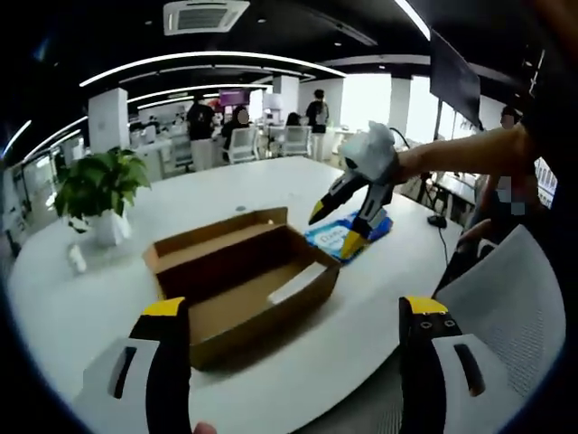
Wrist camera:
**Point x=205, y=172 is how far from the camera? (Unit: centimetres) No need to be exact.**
Point x=205, y=172 sits about 100 centimetres away.

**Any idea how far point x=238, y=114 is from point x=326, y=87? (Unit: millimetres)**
About 4457 millimetres, straight-line.

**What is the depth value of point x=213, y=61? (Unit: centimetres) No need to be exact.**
Depth: 352 centimetres.

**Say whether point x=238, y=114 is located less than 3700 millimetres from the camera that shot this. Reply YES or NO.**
YES

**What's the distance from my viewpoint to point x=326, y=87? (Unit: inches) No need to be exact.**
The depth is 209 inches.

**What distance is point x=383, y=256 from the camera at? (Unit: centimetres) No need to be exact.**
Estimated at 46 centimetres.

